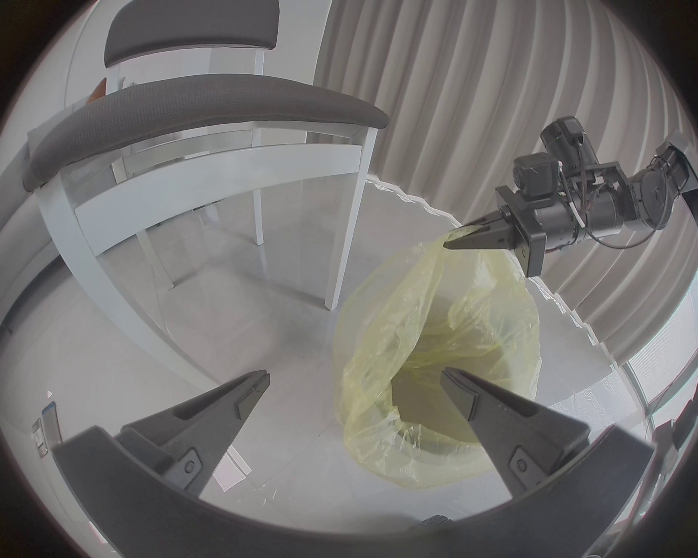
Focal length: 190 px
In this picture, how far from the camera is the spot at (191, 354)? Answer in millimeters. Estimated at 340 mm.
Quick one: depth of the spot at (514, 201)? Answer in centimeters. Roughly 15.6 cm.
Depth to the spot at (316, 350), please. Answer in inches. 16.7 in.
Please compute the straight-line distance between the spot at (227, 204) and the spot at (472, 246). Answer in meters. Just about 1.038 m.
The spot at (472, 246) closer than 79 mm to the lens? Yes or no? No
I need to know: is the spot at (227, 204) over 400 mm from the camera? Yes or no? Yes
